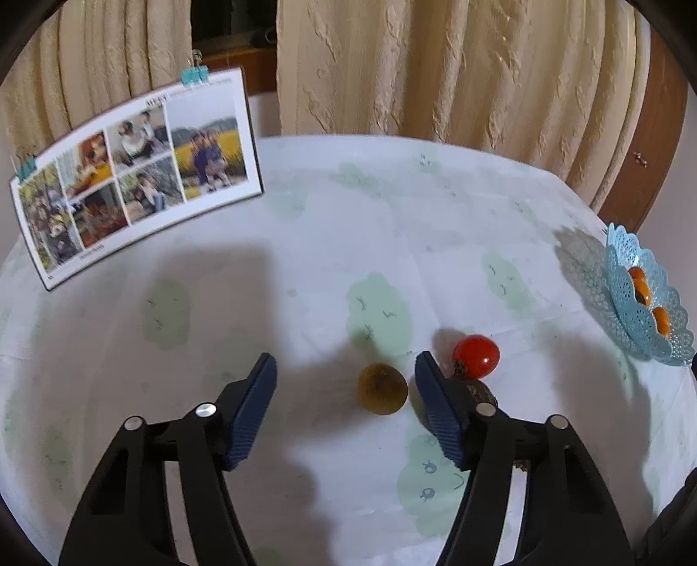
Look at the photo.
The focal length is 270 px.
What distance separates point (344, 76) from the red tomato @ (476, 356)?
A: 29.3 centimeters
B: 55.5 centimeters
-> B: 55.5 centimeters
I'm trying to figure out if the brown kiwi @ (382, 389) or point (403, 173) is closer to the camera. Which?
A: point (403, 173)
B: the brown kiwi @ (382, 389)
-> B: the brown kiwi @ (382, 389)
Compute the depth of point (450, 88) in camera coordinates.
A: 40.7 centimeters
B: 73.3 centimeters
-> A: 40.7 centimeters
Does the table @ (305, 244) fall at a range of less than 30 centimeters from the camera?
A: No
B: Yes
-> B: Yes
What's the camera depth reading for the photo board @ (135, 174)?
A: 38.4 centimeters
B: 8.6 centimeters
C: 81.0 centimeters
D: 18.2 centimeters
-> D: 18.2 centimeters
